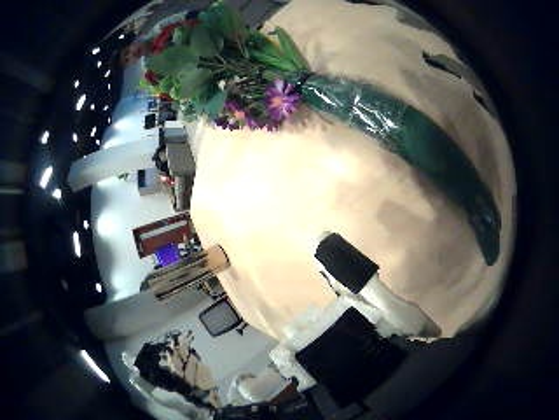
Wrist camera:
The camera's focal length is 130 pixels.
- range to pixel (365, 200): 12 centimeters.
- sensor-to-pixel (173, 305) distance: 155 centimeters.
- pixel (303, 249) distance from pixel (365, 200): 12 centimeters.
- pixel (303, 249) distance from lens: 20 centimeters.
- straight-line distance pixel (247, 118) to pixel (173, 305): 289 centimeters.
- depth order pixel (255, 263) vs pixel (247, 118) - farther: Pixel (255, 263).
